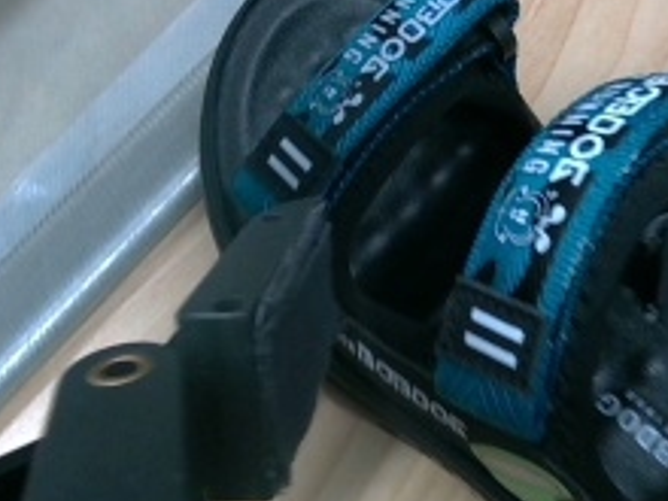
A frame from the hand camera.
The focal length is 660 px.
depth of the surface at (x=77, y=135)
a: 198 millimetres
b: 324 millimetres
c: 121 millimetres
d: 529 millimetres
a

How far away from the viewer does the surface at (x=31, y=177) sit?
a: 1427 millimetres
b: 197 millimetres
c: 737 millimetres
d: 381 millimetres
b

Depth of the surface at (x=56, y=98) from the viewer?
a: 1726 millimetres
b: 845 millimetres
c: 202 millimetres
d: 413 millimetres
c

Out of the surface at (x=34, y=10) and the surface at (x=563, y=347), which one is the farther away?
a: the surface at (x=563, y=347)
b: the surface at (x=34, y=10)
b

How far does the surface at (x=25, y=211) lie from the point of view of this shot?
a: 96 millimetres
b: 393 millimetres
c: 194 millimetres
c

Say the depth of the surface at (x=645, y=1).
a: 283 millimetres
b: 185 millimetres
b

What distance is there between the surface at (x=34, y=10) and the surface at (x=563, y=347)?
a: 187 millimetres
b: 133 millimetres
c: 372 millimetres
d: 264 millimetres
a

